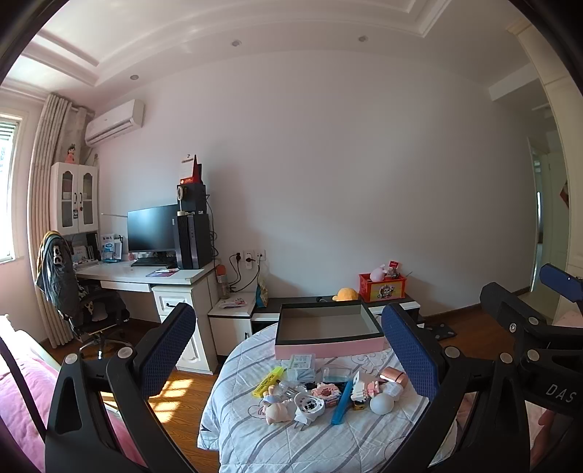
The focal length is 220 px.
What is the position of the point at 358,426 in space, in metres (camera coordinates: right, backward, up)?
(0.123, -0.272, -0.324)

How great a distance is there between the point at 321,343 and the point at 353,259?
127.5cm

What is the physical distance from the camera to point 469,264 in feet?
5.433

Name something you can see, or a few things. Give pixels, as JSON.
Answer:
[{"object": "round quilt-covered table", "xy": [254, 437]}]

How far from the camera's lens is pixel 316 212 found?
1.677 m

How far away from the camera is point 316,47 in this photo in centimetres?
149.8

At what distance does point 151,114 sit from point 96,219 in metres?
1.245

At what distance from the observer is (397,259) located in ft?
5.528

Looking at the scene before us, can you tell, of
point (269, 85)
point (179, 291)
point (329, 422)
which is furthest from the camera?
point (269, 85)

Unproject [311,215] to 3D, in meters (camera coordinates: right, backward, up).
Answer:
(0.183, -1.681, 0.182)

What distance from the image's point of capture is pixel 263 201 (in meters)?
1.684

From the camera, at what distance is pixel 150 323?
6.121 ft

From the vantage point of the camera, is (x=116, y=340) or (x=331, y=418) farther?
(x=116, y=340)

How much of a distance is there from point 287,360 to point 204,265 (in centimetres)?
115.2

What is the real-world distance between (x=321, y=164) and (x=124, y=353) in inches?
68.13

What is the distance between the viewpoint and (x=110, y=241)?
1.752 metres

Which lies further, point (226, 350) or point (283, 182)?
point (283, 182)

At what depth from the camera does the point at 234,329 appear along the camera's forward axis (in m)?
1.392
